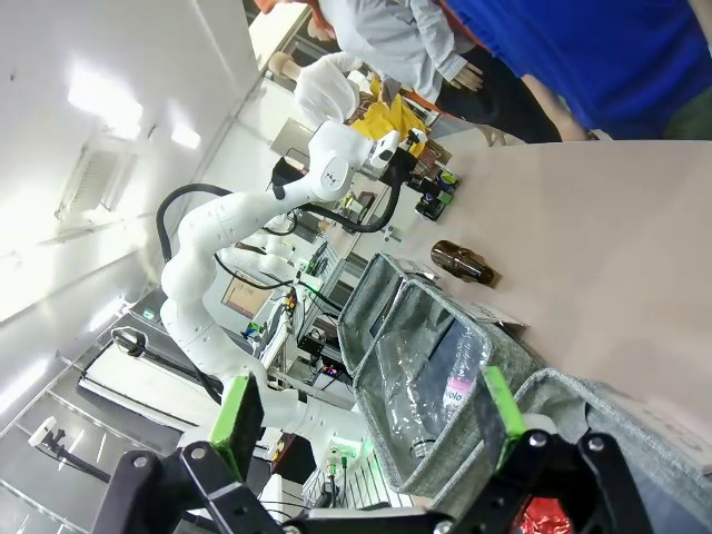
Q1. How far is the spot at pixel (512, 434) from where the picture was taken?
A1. That's 98 millimetres.

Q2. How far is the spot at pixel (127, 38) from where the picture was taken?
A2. That's 2081 millimetres.

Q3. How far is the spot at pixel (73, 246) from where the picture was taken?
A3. That's 2801 millimetres.

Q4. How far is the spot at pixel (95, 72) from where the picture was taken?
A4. That's 1976 millimetres.

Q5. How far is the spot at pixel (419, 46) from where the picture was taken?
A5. That's 1070 millimetres.

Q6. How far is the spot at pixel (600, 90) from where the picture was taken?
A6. That's 445 millimetres.

